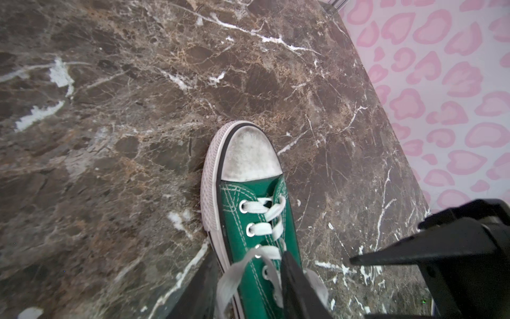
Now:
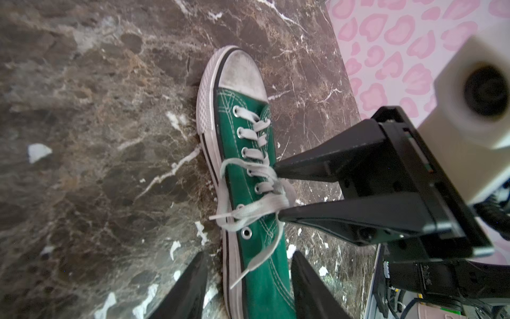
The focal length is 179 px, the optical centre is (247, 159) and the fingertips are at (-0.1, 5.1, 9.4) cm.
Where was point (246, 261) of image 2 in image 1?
out of view
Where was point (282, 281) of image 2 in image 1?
out of view
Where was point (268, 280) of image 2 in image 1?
out of view
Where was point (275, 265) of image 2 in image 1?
out of view
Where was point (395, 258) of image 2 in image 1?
out of view
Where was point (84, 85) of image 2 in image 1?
[77, 219]
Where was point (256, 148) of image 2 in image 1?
[271, 245]
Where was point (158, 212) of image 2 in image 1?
out of view
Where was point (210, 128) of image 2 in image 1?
[215, 228]
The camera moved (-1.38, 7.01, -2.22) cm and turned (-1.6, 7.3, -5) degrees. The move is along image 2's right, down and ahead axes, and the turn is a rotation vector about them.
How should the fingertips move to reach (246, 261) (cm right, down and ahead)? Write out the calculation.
Same point in image 1: out of view, so can't triangulate
Depth ~ 14.1 cm
Right of the camera ~ -0.1 cm
Down from the camera ~ 7.6 cm
From the fingertips = (right, down, depth) - fingertips = (-0.1, 7.6, 14.1) - (-0.1, 5.1, 9.4) = (0.0, 2.5, 4.7) cm
Between the fingers? no
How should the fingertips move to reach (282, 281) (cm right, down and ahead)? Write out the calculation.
Same point in image 1: out of view, so can't triangulate
Depth ~ 15.5 cm
Right of the camera ~ 3.1 cm
Down from the camera ~ 9.9 cm
From the fingertips = (right, down, depth) - fingertips = (3.1, 9.9, 15.5) - (-0.1, 5.1, 9.4) = (3.2, 4.8, 6.1) cm
Between the fingers? no
